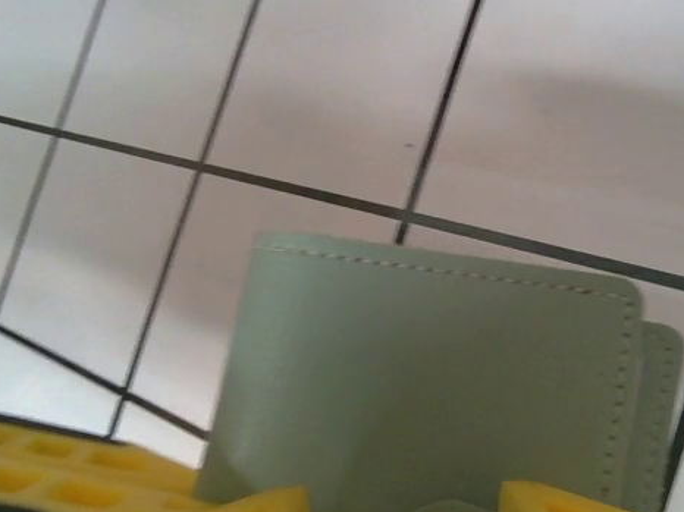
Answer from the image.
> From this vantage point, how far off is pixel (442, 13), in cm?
~21.1 cm
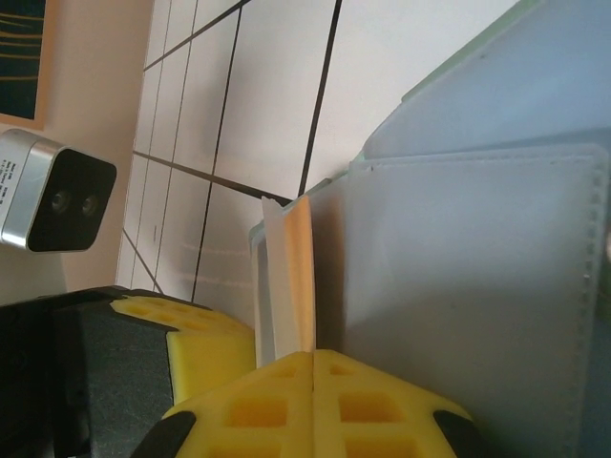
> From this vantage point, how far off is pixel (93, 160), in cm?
~15.8 cm
